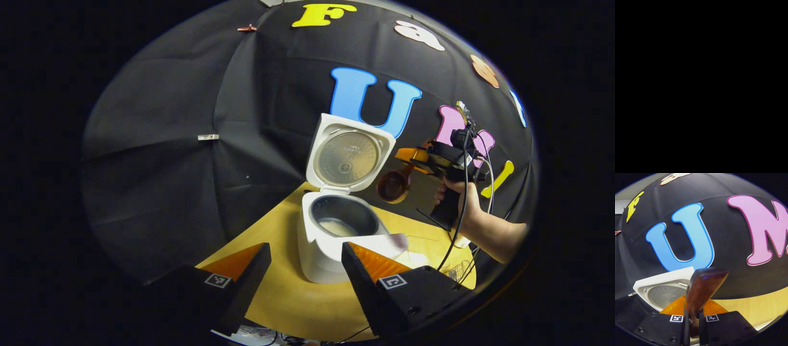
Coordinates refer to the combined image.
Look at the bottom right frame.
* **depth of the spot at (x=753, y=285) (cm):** 31.0
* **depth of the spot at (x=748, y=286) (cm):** 32.2
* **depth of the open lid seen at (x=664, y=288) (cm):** 18.8
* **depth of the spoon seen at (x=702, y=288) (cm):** 6.3
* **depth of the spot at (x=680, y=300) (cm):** 10.8
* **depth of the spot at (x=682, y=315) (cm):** 6.8
